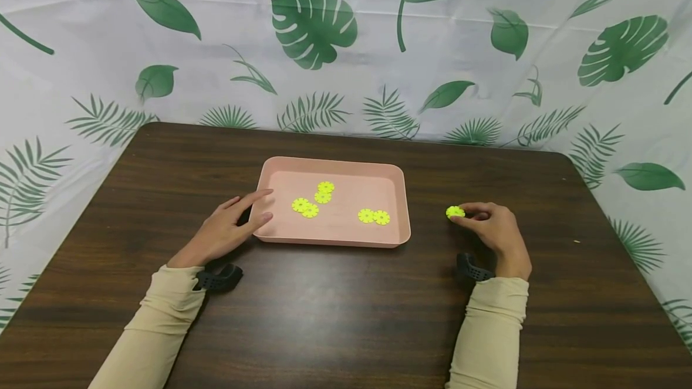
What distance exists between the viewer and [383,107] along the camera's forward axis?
2.052ft

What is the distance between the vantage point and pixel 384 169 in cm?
60.3

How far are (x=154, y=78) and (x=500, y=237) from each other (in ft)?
2.314

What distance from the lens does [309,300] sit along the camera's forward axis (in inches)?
17.40

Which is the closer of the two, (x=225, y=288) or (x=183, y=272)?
(x=183, y=272)

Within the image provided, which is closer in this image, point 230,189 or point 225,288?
point 225,288

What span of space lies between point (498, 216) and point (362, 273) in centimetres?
25.3

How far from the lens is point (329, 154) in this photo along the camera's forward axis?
631 mm

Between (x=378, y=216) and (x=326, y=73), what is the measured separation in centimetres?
33.0

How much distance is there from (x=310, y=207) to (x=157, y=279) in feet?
0.836

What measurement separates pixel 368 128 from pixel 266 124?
9.37 inches

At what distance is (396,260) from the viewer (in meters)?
0.494

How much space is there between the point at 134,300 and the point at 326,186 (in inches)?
13.95

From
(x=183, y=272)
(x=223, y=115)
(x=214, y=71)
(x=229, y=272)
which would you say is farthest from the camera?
(x=223, y=115)

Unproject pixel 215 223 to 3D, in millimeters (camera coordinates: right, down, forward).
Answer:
(-204, 50, 442)

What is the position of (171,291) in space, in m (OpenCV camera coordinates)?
(-0.225, 0.139, 0.368)

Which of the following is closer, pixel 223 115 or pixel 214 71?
pixel 214 71

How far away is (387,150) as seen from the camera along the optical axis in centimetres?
67.4

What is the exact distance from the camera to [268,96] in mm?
588

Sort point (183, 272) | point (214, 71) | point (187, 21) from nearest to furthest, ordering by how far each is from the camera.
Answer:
point (183, 272) → point (187, 21) → point (214, 71)

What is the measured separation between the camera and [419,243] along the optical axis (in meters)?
0.526

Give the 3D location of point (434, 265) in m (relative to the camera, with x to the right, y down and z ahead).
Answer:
(0.156, 0.138, 0.493)

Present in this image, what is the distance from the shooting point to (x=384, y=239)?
50.6 cm
